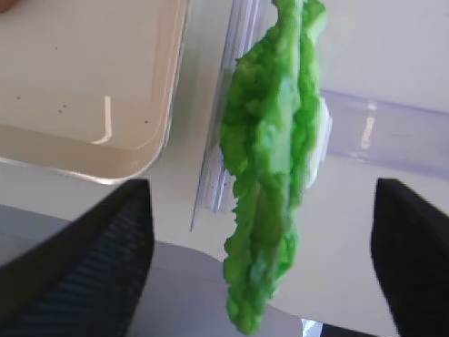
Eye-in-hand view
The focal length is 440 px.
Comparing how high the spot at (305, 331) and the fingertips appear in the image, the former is lower.
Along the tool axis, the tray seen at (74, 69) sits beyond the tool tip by 12.5 centimeters.
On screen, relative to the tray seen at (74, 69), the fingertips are lower.
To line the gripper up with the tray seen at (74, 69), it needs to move 9.9 centimeters to the left.
